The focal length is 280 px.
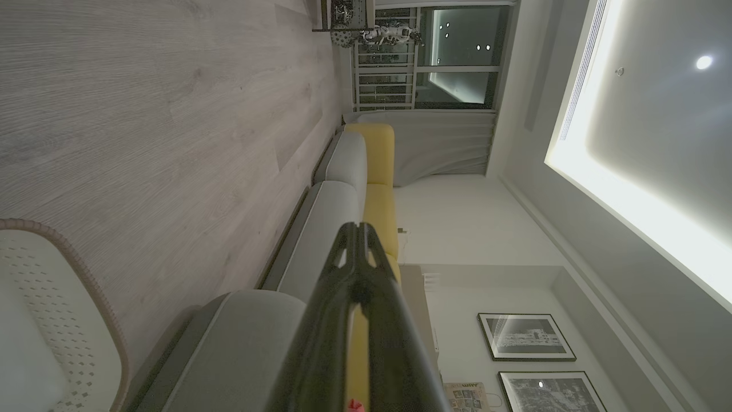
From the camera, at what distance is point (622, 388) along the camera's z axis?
1.797m

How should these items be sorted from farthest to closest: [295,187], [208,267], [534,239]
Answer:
1. [534,239]
2. [295,187]
3. [208,267]

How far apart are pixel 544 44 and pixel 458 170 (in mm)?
1823

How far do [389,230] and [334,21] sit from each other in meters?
2.093

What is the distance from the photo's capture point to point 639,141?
7.505 feet

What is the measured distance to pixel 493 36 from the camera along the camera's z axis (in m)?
3.508

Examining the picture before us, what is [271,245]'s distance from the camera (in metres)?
1.303

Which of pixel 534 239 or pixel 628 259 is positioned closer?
pixel 628 259

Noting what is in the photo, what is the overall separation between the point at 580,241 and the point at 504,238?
0.728 meters

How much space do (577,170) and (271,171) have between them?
3.132 m

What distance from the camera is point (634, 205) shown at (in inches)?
88.62

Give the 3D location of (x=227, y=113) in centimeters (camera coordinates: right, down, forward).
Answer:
(-45.3, -27.8, 92.5)

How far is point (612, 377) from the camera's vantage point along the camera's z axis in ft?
6.188

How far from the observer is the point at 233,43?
0.944 metres

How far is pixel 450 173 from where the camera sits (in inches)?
160.39

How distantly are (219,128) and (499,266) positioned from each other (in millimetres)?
2513

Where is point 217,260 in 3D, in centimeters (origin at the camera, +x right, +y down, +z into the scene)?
(-45.9, 20.2, 87.1)

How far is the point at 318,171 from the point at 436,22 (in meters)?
2.713

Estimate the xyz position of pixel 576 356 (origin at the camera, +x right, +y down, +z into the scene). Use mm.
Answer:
(1622, 1223, 2043)

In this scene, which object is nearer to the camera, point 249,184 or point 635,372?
point 249,184

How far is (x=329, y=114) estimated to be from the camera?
108.60 inches

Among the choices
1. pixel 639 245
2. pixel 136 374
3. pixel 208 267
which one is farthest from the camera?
pixel 639 245

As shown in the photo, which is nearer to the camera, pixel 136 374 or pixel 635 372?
pixel 136 374
